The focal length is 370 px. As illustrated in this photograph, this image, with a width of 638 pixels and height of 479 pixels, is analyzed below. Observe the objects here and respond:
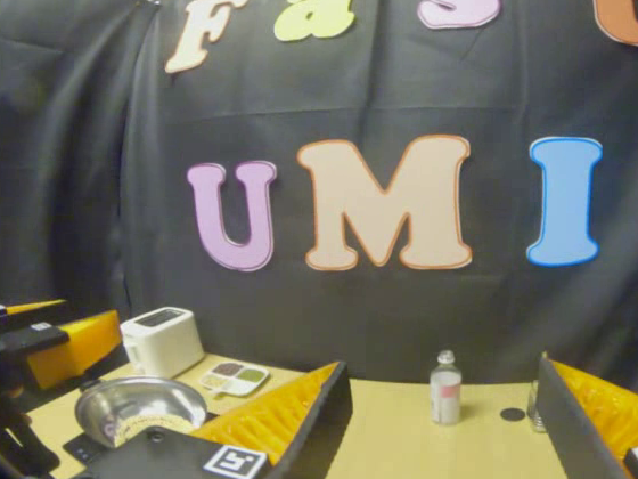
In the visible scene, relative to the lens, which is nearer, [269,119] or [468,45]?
[468,45]

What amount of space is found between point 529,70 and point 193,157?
0.90 metres

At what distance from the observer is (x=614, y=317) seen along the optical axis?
0.63 meters

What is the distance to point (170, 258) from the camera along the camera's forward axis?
41.19 inches

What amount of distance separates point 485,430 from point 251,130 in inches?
37.23

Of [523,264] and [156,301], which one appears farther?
[156,301]

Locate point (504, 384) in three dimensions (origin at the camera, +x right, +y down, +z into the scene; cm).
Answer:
(41.7, 41.7, 74.2)

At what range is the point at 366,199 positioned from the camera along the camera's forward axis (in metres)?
0.79

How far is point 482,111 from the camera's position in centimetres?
67.6

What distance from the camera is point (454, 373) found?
0.62 m

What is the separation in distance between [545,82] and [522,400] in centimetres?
82.1

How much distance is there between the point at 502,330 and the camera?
744 millimetres

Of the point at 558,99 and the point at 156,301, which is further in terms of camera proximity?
the point at 156,301

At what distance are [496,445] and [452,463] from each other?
0.323 ft

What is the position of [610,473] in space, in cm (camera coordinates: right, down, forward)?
(7.6, 8.6, 6.2)

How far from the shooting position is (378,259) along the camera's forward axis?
31.66 inches

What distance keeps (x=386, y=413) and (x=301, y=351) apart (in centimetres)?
29.6

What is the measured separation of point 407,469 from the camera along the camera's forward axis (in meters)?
0.52

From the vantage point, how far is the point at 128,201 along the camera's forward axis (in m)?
1.10

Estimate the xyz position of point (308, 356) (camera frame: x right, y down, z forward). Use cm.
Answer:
(-4.5, 34.3, 92.1)

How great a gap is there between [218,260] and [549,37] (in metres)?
1.04
